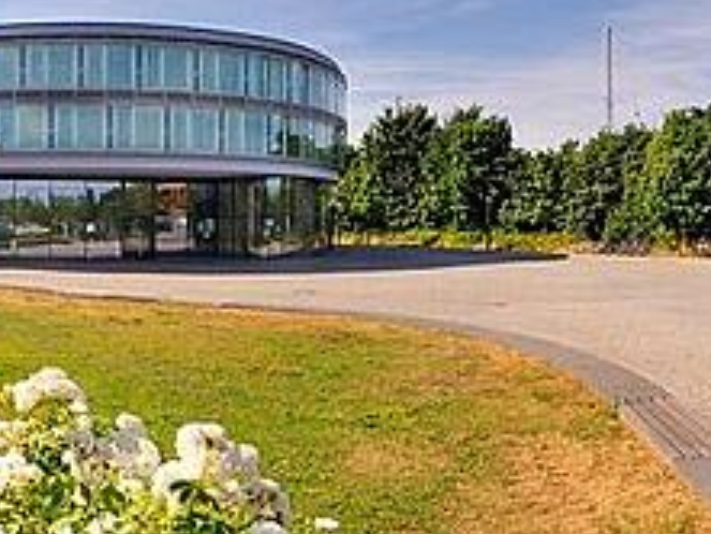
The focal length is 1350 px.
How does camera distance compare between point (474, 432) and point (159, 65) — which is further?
point (159, 65)

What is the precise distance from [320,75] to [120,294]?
37.7 m

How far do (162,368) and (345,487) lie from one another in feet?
19.0

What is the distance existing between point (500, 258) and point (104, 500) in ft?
167

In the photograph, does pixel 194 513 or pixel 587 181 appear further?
pixel 587 181

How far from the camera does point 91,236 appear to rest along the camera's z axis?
57652 millimetres

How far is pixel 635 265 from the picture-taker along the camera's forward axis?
48.2m

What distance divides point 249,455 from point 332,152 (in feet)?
207

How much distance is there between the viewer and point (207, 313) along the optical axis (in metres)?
22.3

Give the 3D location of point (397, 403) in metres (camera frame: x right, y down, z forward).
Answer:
(0.37, 1.30, 13.01)

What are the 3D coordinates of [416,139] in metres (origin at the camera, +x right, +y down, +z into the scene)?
(3.46, -7.52, 80.40)

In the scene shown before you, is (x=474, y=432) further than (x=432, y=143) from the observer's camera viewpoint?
No

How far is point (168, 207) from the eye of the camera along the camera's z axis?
196 feet

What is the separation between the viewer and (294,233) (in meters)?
63.1

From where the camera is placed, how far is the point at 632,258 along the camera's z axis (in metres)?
55.8

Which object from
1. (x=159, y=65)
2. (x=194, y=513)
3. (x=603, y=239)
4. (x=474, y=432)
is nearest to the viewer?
(x=194, y=513)

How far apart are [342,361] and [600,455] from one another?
5.34m

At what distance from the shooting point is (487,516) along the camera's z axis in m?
9.22

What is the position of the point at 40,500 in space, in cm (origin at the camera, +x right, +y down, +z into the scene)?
(-110, 81, 463)

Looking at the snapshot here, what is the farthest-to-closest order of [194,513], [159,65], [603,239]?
[603,239] → [159,65] → [194,513]

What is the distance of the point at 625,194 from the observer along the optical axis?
68438mm

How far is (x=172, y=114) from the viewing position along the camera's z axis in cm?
5667

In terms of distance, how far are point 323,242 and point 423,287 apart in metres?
35.1
